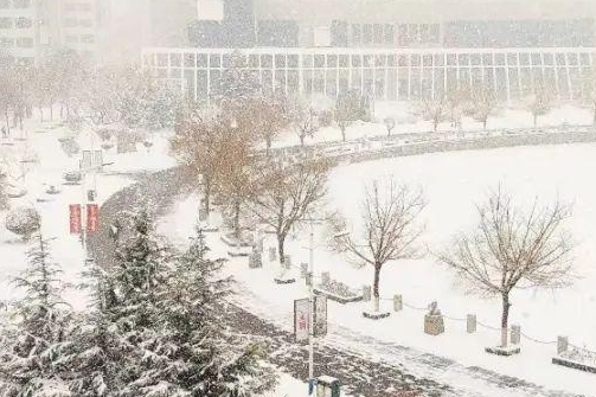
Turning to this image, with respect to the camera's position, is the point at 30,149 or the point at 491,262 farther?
the point at 30,149

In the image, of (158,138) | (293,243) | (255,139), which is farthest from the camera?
(158,138)

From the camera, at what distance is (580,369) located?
26.2 m

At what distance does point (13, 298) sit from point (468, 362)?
55.3 ft

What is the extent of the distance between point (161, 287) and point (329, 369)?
10107 millimetres

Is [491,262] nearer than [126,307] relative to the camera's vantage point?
No

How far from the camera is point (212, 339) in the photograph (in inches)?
695

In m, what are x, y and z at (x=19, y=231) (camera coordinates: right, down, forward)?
(-12.43, 1.54, 41.20)

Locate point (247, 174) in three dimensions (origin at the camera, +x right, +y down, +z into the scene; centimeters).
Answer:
(-244, -112, 4404)

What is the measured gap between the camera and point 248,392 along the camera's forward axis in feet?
57.4

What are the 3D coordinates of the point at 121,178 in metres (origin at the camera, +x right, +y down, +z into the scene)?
(-11.61, -1.26, 60.58)

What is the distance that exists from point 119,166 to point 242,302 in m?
33.6

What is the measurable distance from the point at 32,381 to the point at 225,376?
362 cm

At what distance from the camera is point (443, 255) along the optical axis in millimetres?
38077

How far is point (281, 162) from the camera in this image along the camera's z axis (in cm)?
4790

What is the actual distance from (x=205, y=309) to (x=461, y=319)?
1671cm

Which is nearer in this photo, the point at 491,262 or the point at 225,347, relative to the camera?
the point at 225,347

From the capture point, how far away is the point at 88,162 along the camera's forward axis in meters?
49.8

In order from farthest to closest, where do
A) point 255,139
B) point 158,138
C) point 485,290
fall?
point 158,138 → point 255,139 → point 485,290

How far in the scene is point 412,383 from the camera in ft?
83.5

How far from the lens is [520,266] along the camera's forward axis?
95.1ft

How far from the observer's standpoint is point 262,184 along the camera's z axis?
140 ft

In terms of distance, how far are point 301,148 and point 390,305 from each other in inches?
1283
